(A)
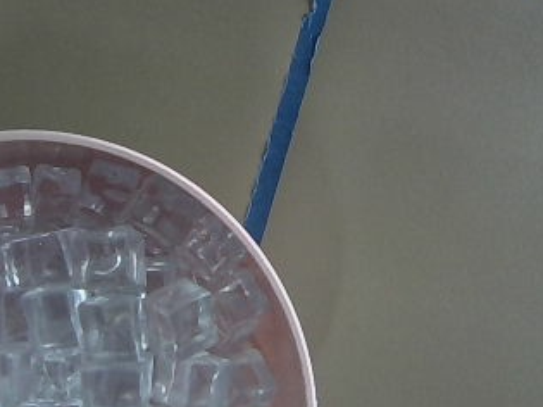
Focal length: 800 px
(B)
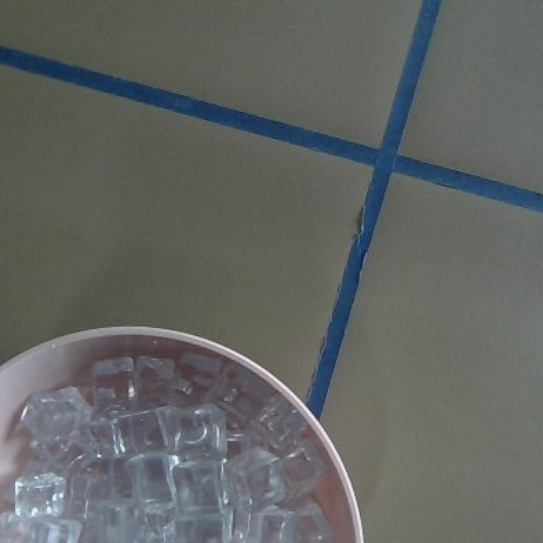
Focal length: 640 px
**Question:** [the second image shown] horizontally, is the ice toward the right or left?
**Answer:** left

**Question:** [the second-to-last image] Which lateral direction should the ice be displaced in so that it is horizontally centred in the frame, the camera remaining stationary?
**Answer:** right

